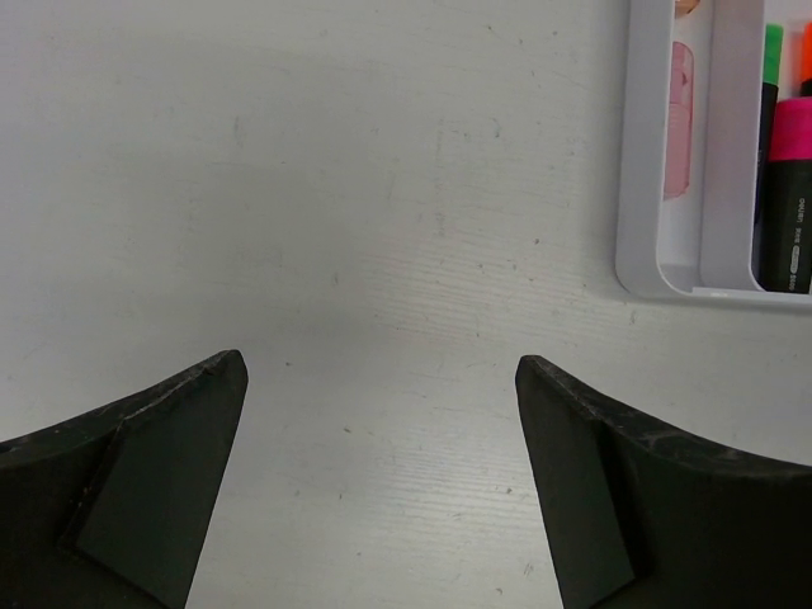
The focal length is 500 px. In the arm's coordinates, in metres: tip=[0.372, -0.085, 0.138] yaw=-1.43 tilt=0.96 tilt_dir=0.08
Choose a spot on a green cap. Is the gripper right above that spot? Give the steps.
Green cap: at (774, 45)
Where the gripper would land: (368, 355)
Offset right in the picture ~ 0.215 m
Offset up in the picture ~ 0.166 m
Picture right, in the arm's axes = (cos(yaw), sin(yaw)) = (cos(-1.43), sin(-1.43)) = (0.140, -0.990)
Picture up, in the arm's axes = (-sin(yaw), cos(yaw)) = (0.990, 0.140)
Move = offset right * picture right + offset up * picture up = 0.215 * (0.140, -0.990) + 0.166 * (0.990, 0.140) = (0.194, -0.190) m
Goal = tip + move = (0.372, -0.085) + (0.194, -0.190) = (0.566, -0.275) m
Length of the move = sqrt(0.194**2 + (-0.190)**2) = 0.272 m
Lined up (within 0.02 m)? 0.272 >= 0.02, so no
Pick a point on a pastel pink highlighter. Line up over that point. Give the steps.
Pastel pink highlighter: at (680, 95)
Where the gripper would land: (368, 355)
Offset right in the picture ~ 0.166 m
Offset up in the picture ~ 0.141 m
Picture right, in the arm's axes = (cos(yaw), sin(yaw)) = (cos(-1.43), sin(-1.43)) = (0.140, -0.990)
Picture up, in the arm's axes = (-sin(yaw), cos(yaw)) = (0.990, 0.140)
Move = offset right * picture right + offset up * picture up = 0.166 * (0.140, -0.990) + 0.141 * (0.990, 0.140) = (0.163, -0.145) m
Goal = tip + move = (0.372, -0.085) + (0.163, -0.145) = (0.535, -0.230) m
Length of the move = sqrt(0.163**2 + (-0.145)**2) = 0.218 m
Already lined up (within 0.02 m)? 0.218 >= 0.02, so no
